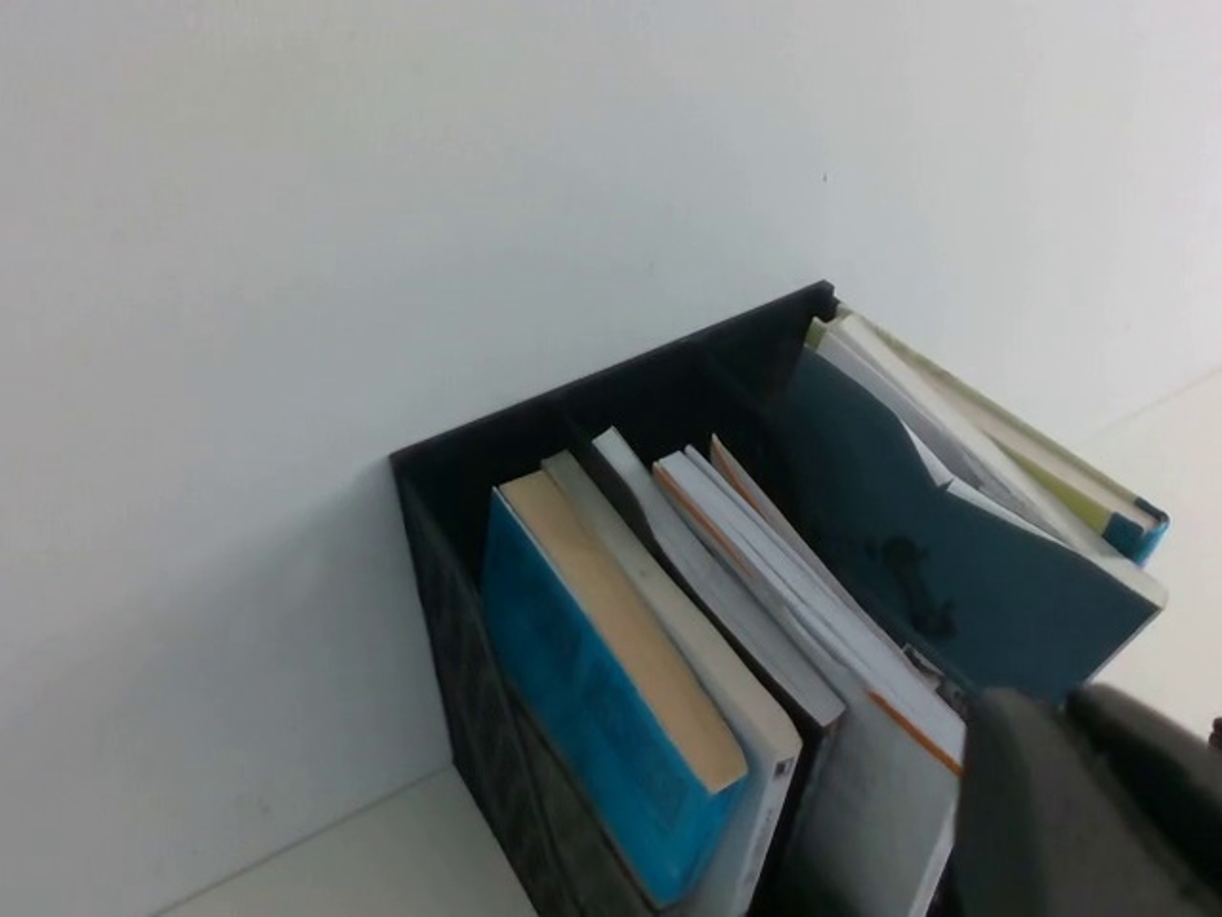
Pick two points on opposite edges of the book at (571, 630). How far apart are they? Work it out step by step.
Physical size ≈ 18.1 cm
Endpoints: (490, 503), (713, 851)
Apparent size = √((713 − 490)² + (851 − 503)²) = 413 px
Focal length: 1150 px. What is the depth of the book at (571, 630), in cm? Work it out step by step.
Distance = focal length × physical size ÷ apparent size = 1150 × 18.1 ÷ 413 = 50.4 cm
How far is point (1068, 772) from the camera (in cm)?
9.1
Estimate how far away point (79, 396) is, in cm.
40.4
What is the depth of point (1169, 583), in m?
0.852
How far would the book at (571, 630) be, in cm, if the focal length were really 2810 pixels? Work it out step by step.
Distance = focal length × physical size ÷ apparent size = 2810 × 18.1 ÷ 413 = 123.2 cm
